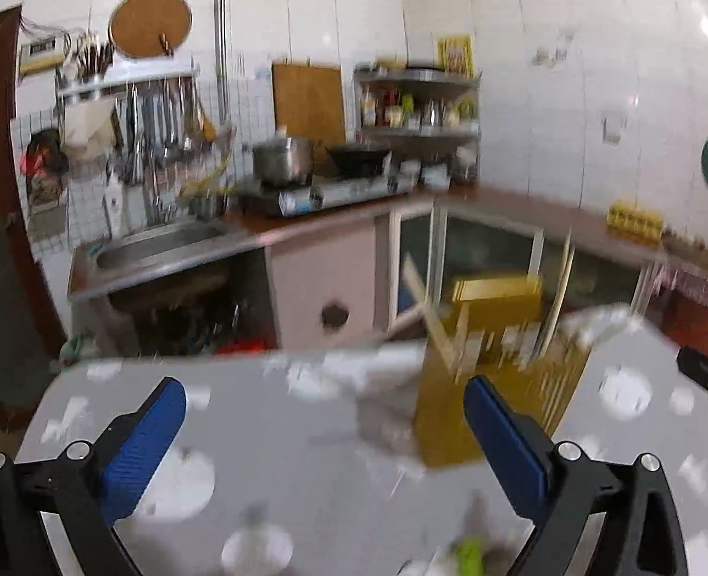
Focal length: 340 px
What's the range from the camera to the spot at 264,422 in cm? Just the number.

35.7

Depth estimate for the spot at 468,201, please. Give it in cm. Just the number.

148.6

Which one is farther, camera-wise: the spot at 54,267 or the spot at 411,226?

spot at 411,226

